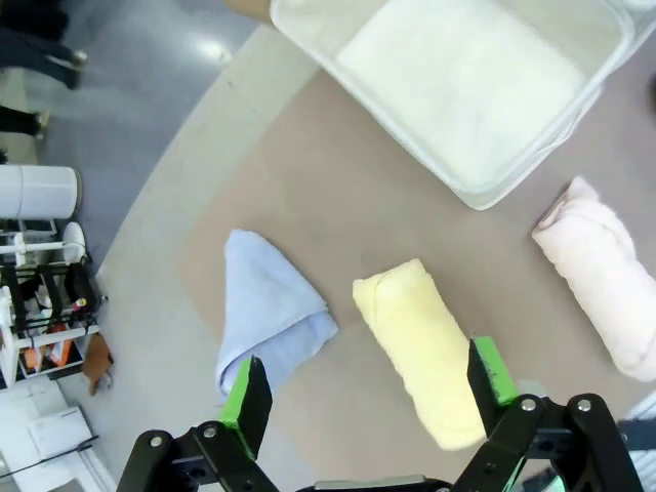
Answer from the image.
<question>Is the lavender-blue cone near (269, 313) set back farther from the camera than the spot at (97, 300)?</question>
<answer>No</answer>
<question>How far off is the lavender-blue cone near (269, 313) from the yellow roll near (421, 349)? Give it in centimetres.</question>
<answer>16.7 cm</answer>
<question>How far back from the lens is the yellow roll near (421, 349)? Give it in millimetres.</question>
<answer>364 mm</answer>
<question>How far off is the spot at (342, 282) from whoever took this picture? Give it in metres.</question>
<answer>0.469 m</answer>
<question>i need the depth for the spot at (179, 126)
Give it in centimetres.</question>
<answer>179.0 cm</answer>
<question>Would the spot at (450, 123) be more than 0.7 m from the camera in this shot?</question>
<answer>No</answer>
